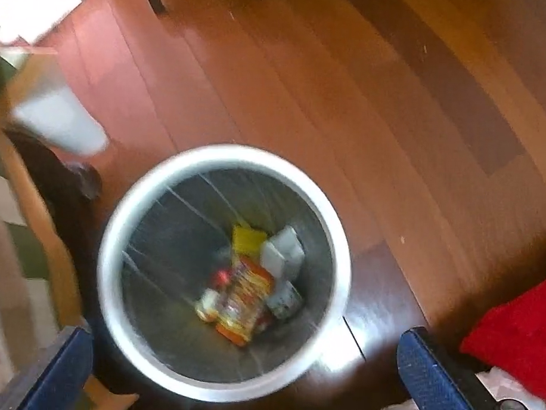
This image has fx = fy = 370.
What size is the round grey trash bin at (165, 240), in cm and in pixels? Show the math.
True size ≈ 23.8 cm
Edge pixels: (159, 384), (286, 162)
Size in pixels = √((286 − 159)² + (384 − 162)²) = 256 px
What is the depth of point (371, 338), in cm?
52.9
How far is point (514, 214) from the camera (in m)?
0.520
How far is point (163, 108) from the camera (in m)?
0.685
